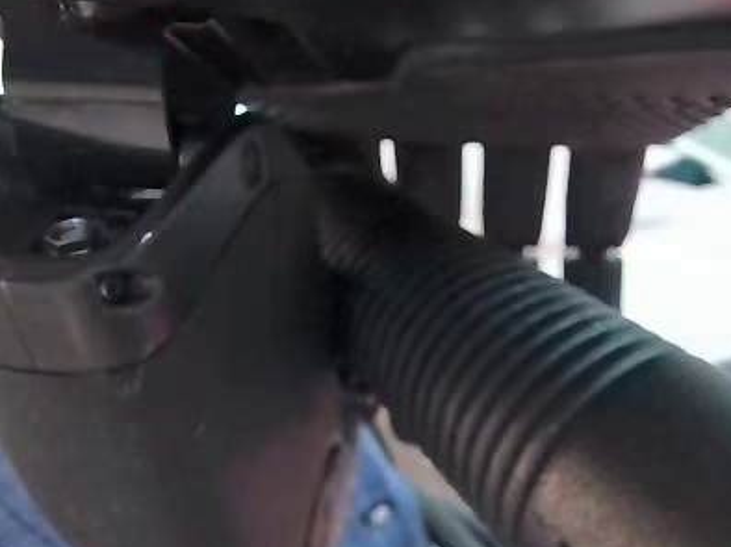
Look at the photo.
Which is at less depth: the spot at x=579, y=110 or the spot at x=392, y=247? Use a full sentence.

Between the spot at x=579, y=110 and the spot at x=392, y=247, the one that comes first in depth is the spot at x=579, y=110.

Which is at less depth: the spot at x=397, y=186 or the spot at x=615, y=449? Use a full sentence.

Between the spot at x=397, y=186 and the spot at x=615, y=449, the one that comes first in depth is the spot at x=615, y=449.

Along the viewing direction, how far away is the spot at x=251, y=384? Use a full sentence.

Along the camera's viewing axis, the spot at x=251, y=384 is 7.5 cm out.

Looking at this photo, what's the depth of the spot at x=21, y=26? Use a full sentence.

The range from the camera to the spot at x=21, y=26 is 6.3 cm.

Roughly how far is the spot at x=251, y=384 from the spot at x=397, y=186 in the actual scene? Use a full sentence.

The distance of the spot at x=251, y=384 from the spot at x=397, y=186 is about 5.3 cm.

Camera distance of the spot at x=418, y=308? Use a full sentence.

The spot at x=418, y=308 sits 8.3 cm from the camera.

